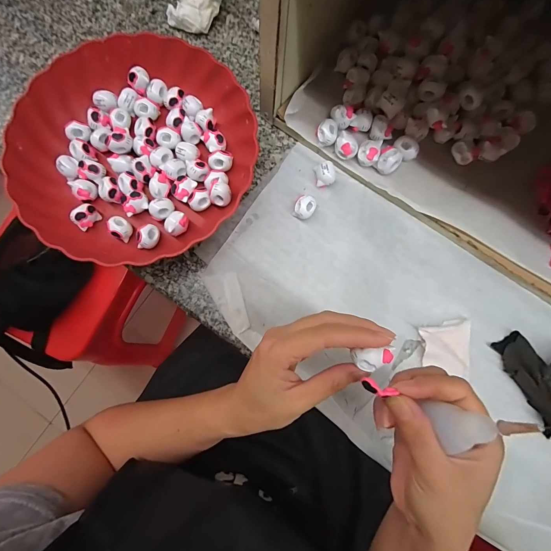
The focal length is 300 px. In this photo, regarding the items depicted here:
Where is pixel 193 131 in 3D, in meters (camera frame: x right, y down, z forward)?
(-0.091, -0.157, 0.320)

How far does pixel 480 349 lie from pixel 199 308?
0.956 feet

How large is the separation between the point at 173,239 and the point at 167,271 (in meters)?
0.036

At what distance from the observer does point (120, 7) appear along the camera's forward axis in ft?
1.250

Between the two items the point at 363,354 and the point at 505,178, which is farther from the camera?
the point at 505,178

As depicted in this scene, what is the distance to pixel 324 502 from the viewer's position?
1.199 feet

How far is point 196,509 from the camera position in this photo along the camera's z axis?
0.688ft

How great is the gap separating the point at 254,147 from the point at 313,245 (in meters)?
0.116

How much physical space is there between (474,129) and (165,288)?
14.44 inches

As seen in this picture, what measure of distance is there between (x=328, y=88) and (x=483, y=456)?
36.6 centimetres

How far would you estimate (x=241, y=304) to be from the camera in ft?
1.006

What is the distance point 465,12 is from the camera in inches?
13.57

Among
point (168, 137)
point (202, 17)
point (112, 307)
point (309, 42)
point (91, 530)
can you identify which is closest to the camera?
point (91, 530)

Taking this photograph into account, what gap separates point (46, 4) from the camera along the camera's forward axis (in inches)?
14.91

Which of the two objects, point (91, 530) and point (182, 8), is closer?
point (91, 530)

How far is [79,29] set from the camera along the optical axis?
1.215 ft

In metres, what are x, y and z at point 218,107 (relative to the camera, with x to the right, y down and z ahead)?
(-0.067, -0.193, 0.338)

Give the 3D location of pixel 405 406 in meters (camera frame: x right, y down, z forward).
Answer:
(0.076, 0.077, 0.178)

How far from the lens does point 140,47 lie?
1.041 feet

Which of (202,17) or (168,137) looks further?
(202,17)

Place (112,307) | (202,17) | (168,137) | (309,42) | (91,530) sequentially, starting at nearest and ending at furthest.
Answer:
(91,530)
(309,42)
(168,137)
(202,17)
(112,307)

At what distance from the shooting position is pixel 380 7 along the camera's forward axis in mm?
348

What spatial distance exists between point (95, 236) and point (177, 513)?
0.267 metres
